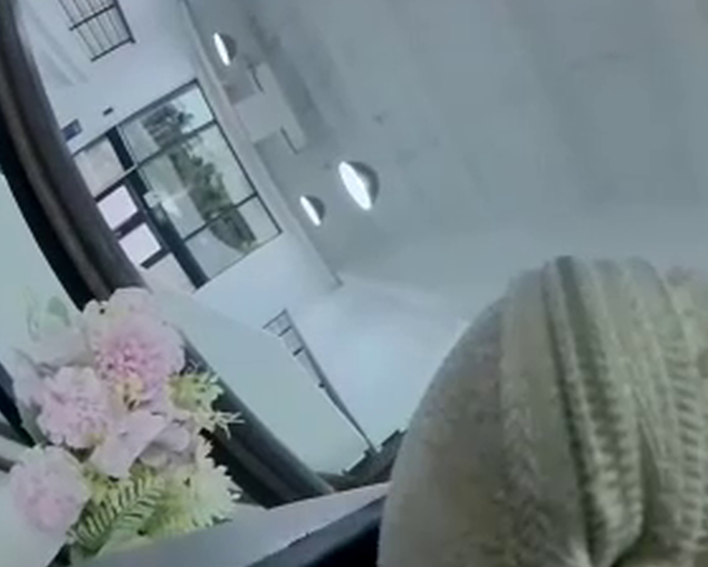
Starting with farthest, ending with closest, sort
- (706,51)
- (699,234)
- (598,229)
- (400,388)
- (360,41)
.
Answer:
(360,41)
(400,388)
(598,229)
(699,234)
(706,51)

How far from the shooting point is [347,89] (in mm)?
4582

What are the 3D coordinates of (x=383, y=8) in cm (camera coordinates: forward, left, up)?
(342.7, -5.8, 262.1)

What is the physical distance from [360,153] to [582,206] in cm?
310.2

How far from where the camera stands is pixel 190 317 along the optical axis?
180.7 centimetres

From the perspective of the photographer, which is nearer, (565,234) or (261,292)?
(565,234)

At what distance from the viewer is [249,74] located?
17.831 ft

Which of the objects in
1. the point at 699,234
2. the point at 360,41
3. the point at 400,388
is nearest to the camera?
the point at 699,234

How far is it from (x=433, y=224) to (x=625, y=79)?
2995 millimetres

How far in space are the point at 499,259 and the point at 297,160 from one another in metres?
3.647

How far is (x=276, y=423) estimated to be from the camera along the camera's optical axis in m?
1.887

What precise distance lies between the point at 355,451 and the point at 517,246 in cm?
218.0

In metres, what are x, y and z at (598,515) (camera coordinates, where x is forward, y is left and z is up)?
(0.049, -0.037, -0.040)

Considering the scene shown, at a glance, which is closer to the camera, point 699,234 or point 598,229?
point 699,234

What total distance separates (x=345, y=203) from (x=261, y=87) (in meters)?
2.056

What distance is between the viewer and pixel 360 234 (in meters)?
5.853

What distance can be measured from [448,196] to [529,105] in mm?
1632

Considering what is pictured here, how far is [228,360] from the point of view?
72.71 inches

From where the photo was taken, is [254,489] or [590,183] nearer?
[254,489]

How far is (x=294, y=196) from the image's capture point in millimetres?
6108

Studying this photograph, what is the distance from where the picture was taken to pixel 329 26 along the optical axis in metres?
4.201

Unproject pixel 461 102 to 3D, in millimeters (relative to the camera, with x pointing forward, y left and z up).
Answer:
(3297, -863, 1675)

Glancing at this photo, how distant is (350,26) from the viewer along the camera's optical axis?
393.1 centimetres
